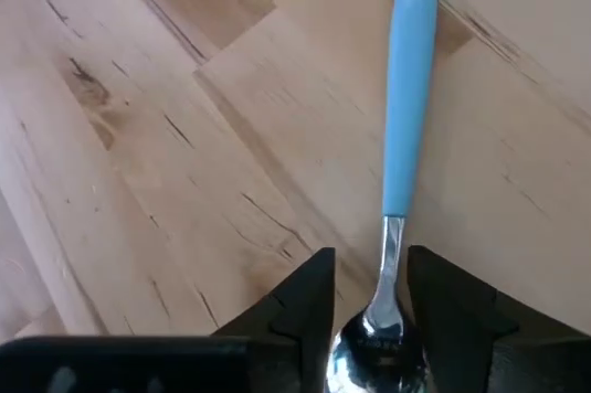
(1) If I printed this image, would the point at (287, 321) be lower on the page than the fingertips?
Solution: Yes.
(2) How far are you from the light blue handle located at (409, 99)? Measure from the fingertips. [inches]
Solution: Around 1.9in to the light blue handle located at (409, 99).
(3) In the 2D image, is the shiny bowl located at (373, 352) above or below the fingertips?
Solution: In the 2D image, the shiny bowl located at (373, 352) is below the fingertips.
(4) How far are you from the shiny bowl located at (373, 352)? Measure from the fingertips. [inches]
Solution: Around 1.0in to the shiny bowl located at (373, 352).
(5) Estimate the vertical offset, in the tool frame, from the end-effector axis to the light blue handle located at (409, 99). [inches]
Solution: For the arm to point straight at the light blue handle located at (409, 99), its up/down shift in the end effector's frame is 1.9in up.
